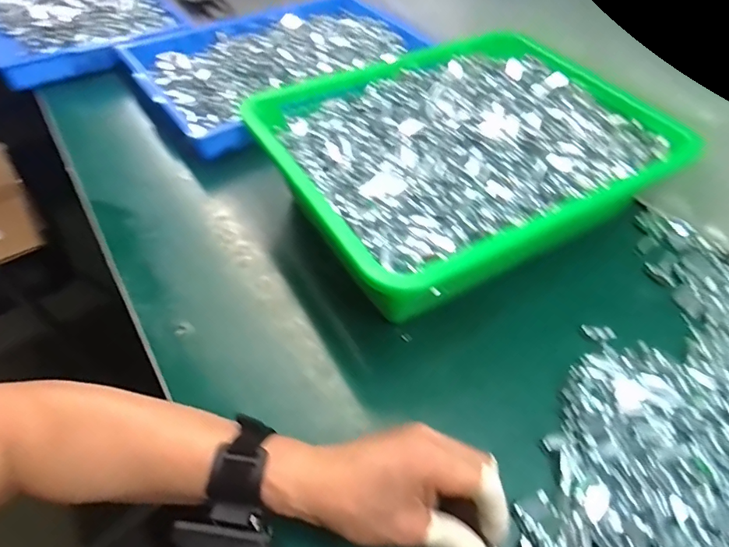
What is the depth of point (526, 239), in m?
0.479
